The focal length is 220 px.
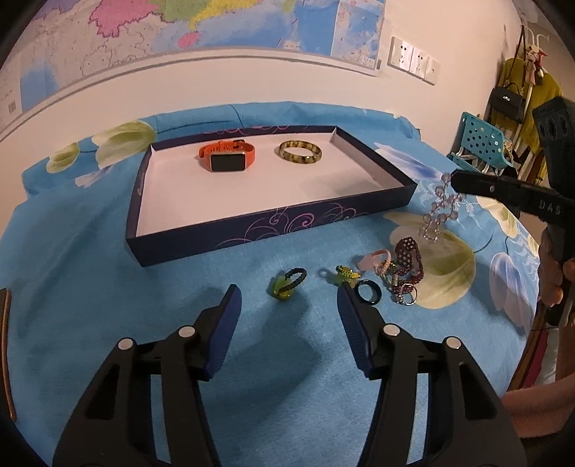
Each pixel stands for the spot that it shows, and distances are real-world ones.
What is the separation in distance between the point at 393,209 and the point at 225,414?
0.252 metres

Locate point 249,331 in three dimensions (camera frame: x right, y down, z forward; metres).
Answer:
(-0.025, 0.062, 0.127)

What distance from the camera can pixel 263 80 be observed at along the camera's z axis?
33.9 cm

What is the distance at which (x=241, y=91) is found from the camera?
337mm

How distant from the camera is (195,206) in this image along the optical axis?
0.202 meters

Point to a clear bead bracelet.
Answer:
(439,210)

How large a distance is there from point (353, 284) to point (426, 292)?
7.3cm

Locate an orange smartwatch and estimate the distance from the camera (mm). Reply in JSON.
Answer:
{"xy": [227, 156], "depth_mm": 236}

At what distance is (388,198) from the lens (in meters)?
0.218

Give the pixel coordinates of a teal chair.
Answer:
[478, 140]

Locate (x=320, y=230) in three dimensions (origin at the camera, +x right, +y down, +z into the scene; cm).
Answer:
(2.8, -0.1, 19.8)

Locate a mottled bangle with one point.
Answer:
[300, 153]

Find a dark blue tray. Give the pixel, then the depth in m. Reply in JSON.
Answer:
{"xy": [270, 215], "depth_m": 0.165}

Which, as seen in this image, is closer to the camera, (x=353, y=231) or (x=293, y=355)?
(x=293, y=355)

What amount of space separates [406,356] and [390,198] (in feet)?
0.627

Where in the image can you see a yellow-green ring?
(346, 273)

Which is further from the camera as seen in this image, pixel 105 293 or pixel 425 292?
pixel 425 292

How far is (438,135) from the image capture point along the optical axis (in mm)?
672

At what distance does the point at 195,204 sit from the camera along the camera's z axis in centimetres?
20.3

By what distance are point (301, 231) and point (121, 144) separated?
1.108ft

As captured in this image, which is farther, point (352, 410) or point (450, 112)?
point (450, 112)

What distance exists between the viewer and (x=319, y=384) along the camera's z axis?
0.107m

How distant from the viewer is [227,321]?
94mm
